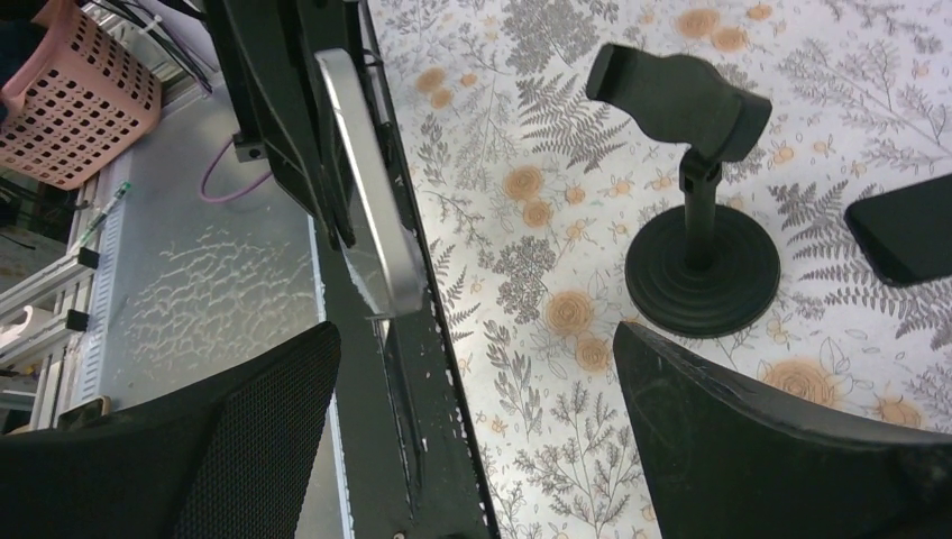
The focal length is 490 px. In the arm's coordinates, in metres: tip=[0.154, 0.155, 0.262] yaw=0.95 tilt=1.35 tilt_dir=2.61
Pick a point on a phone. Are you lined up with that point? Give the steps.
Phone: pixel (900, 219)
Spot straight below the gripper: (478, 334)
Error right in the picture ≈ 0.224 m
Error up in the picture ≈ 0.138 m
Picture right, in the arm's axes = (cos(yaw), sin(yaw)) = (cos(0.95), sin(0.95)) = (0.582, 0.813)
Picture up, in the arm's axes = (-sin(yaw), cos(yaw)) = (-0.813, 0.582)
Move = error right · picture right + error up · picture up = 0.224 · (0.582, 0.813) + 0.138 · (-0.813, 0.582) = (0.018, 0.262) m
Target = tip + move = (0.154, 0.155) + (0.018, 0.262) = (0.172, 0.417) m
Length of the move = √(0.018² + 0.262²) = 0.263 m
Lined up (within 0.02 m)? 0.263 ≥ 0.02, so no
